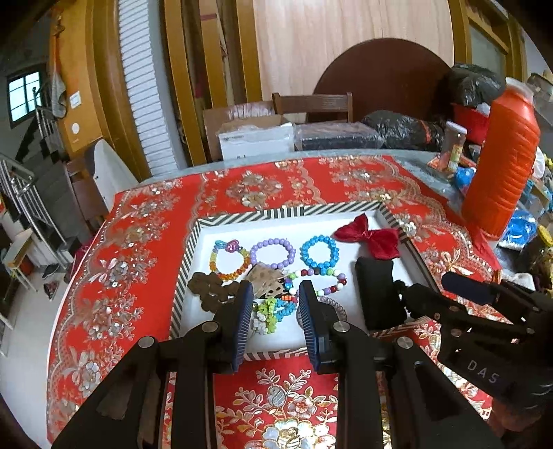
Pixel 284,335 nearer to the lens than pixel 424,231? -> yes
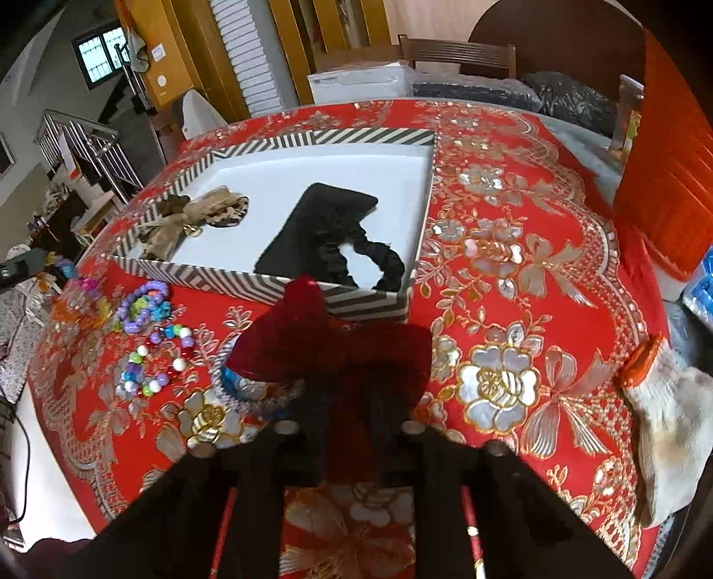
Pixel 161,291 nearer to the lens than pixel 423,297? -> no
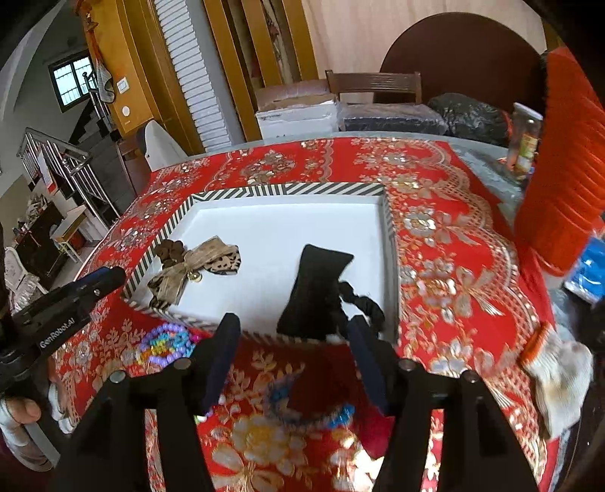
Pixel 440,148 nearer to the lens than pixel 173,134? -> yes
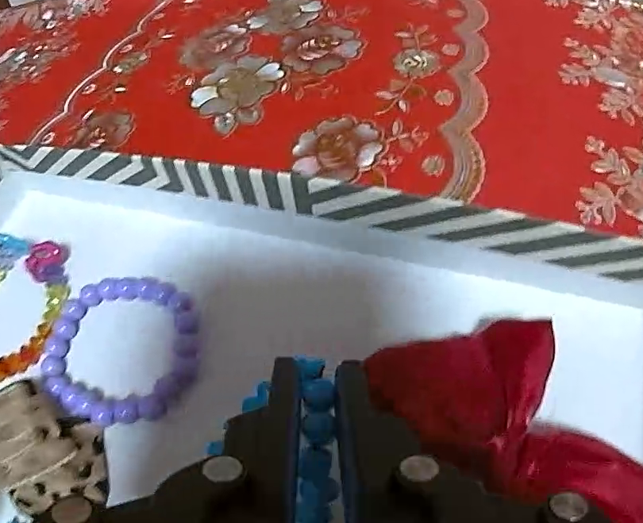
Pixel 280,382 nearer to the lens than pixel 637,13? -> yes
